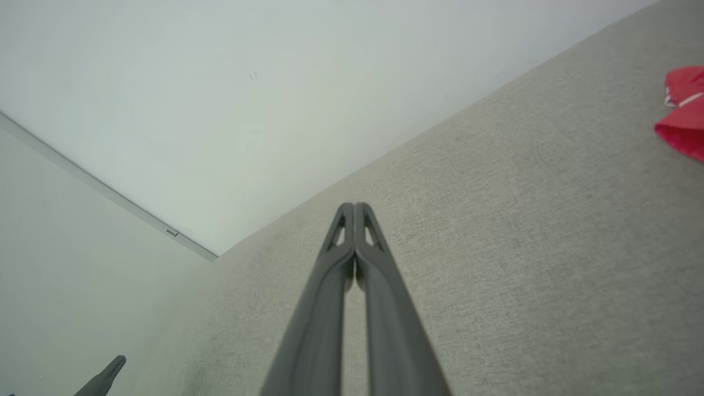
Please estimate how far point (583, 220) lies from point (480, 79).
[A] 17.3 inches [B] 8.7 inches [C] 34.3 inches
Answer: A
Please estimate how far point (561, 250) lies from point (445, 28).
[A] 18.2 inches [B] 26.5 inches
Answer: A
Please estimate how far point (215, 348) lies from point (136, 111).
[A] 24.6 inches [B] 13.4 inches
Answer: A
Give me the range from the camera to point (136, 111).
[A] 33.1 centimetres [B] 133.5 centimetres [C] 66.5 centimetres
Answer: C
